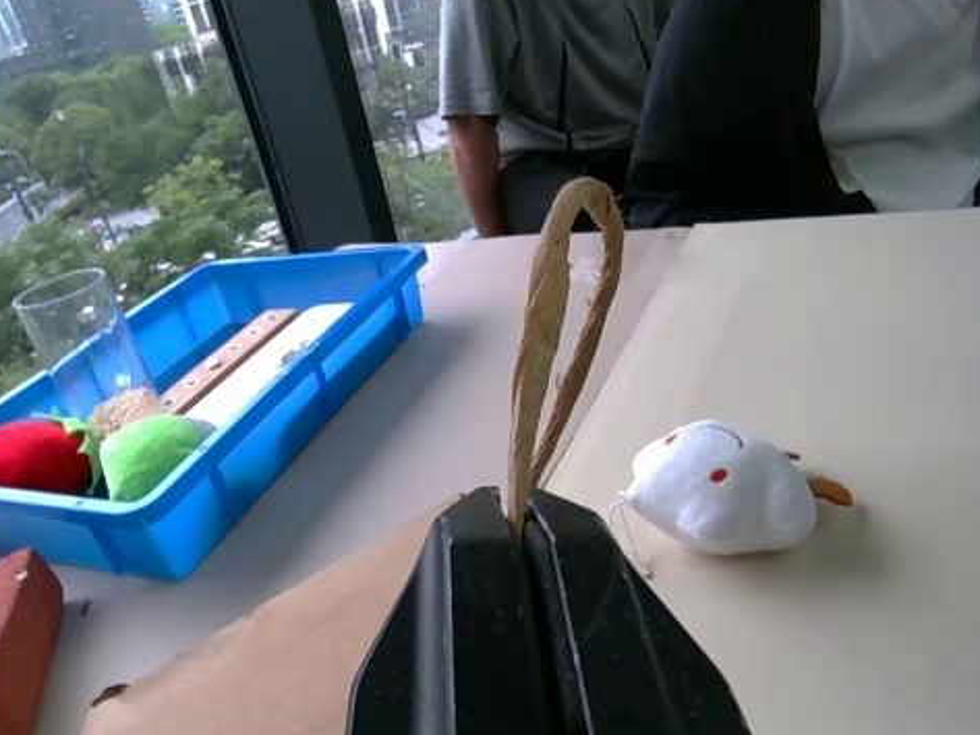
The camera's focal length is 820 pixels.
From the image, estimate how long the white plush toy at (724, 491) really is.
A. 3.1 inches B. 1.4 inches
A. 3.1 inches
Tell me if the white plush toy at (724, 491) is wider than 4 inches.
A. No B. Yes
A. No
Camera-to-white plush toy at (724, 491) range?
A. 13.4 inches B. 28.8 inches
A. 13.4 inches
